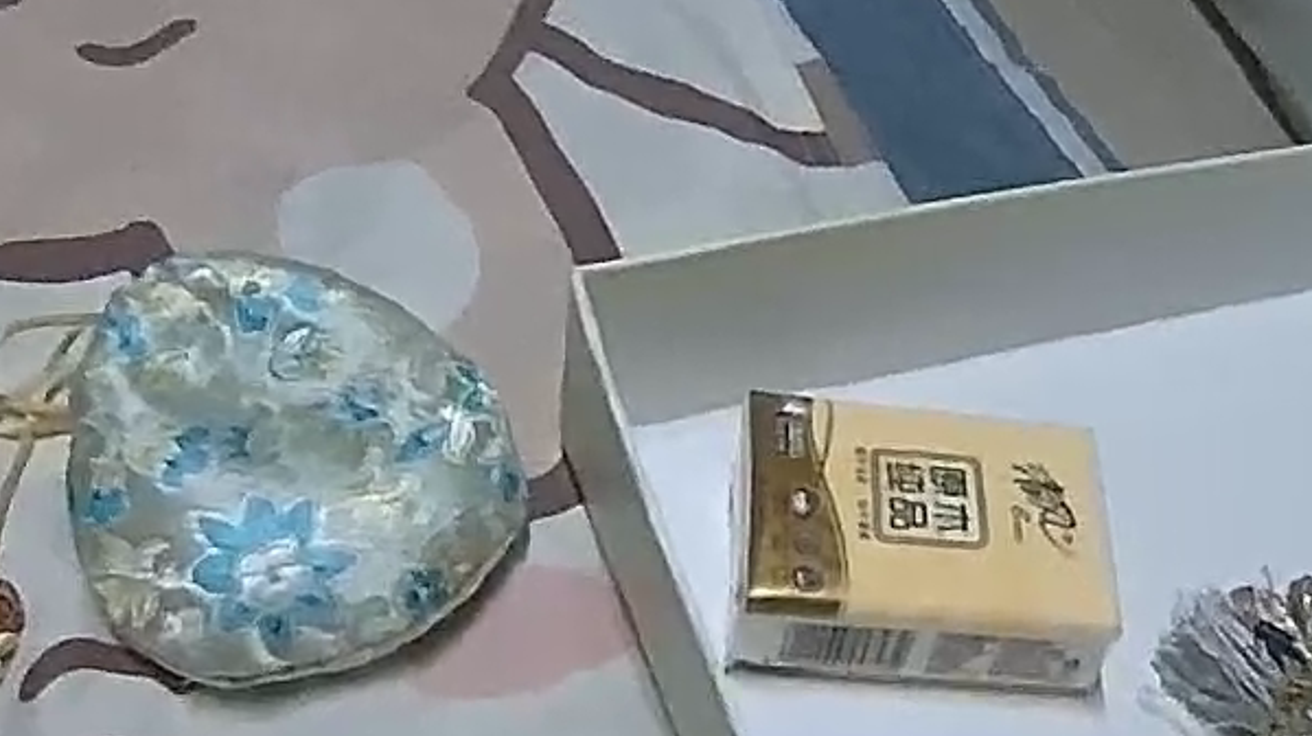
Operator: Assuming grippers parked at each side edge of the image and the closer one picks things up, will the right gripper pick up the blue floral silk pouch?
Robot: No
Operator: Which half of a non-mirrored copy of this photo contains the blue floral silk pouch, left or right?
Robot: Left
